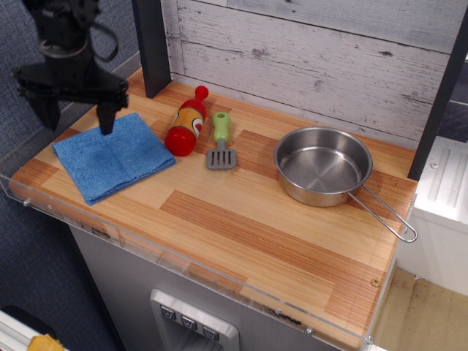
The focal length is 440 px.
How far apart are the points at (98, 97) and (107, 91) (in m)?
0.011
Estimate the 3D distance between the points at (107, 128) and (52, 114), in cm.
5.6
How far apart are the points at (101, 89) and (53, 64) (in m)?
0.046
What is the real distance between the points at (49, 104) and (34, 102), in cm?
2.2
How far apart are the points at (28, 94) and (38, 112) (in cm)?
2.4
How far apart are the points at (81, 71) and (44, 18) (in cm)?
5.6
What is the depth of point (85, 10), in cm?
34.7
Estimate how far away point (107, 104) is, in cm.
41.4
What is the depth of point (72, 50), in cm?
36.2
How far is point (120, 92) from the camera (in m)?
0.416
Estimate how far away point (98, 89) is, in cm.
40.4
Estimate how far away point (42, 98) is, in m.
0.411
